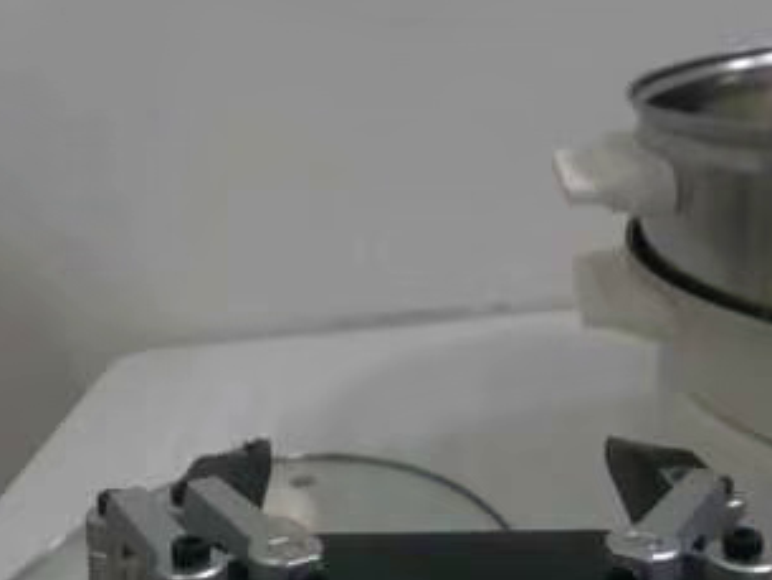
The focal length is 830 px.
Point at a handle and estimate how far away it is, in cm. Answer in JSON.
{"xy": [618, 178], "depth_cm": 33.9}
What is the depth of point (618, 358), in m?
0.617
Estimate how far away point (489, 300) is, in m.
0.719
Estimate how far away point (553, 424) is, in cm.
54.1
